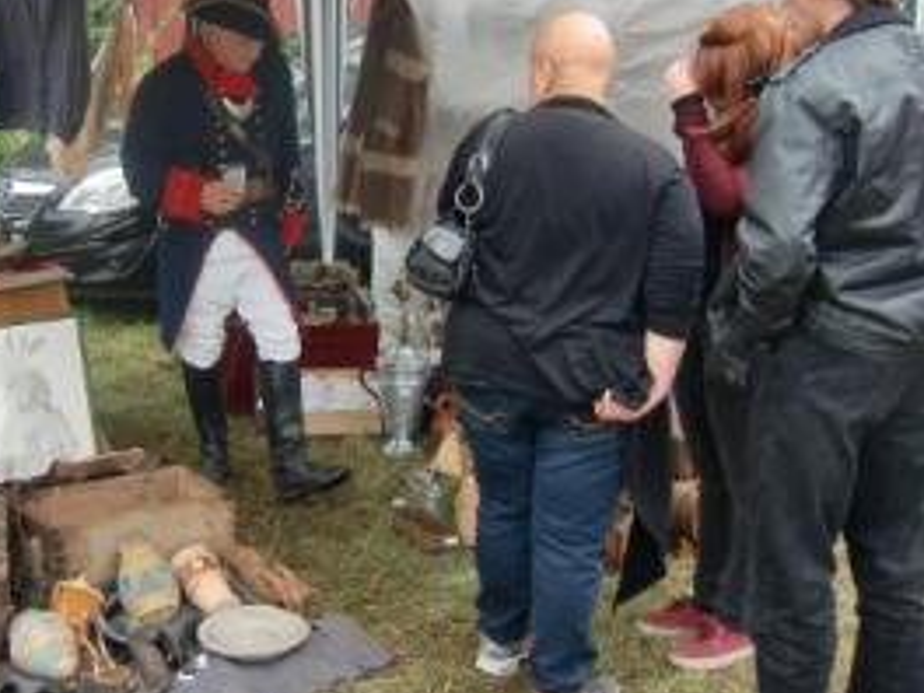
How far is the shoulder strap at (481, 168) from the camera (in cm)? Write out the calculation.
Edges: (503, 108), (460, 225)
Real span ~ 26.3 cm
Span in the image = sqrt((503 - 460)**2 + (225 - 108)**2) = 125 px
Focal length ~ 1360 px
Distance = focal length * real span / span in the image = 1360 * 26.3 / 125 = 286.1 cm
